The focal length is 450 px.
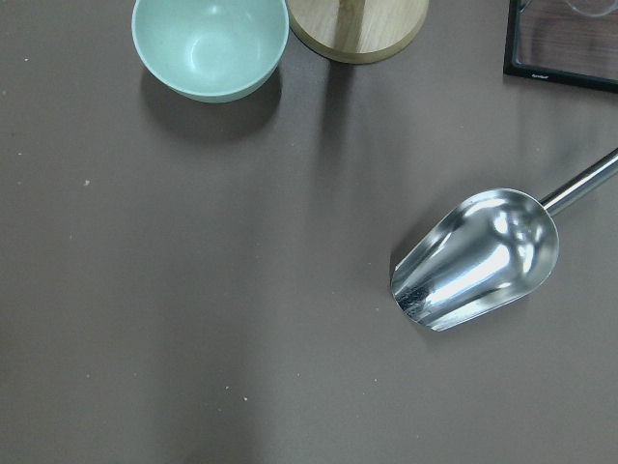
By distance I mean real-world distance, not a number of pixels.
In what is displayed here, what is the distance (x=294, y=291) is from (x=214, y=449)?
15.4cm

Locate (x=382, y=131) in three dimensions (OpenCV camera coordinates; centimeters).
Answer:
(7.1, -9.6, 43.7)

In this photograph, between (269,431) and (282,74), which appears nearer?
(269,431)

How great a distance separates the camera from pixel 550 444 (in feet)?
1.329

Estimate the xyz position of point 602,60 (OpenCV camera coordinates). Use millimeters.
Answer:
(294, -171, 448)

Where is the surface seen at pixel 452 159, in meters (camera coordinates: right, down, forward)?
(0.139, -0.070, 0.437)

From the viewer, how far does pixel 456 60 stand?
451 millimetres

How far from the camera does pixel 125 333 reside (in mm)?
401

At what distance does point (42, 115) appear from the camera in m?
0.424

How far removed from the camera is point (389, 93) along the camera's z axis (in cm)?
44.3

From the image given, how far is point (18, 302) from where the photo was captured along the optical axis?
0.400 meters

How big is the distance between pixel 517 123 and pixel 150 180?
1.189ft

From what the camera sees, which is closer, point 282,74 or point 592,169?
point 592,169

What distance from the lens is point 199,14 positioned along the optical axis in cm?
42.4

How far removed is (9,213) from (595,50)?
59.0 centimetres

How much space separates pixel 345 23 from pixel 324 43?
0.097ft

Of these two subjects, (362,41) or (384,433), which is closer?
(384,433)

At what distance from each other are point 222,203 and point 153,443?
22.1cm

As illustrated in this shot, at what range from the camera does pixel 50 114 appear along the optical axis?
424mm

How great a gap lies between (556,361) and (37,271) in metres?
0.485

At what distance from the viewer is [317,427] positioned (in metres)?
0.398
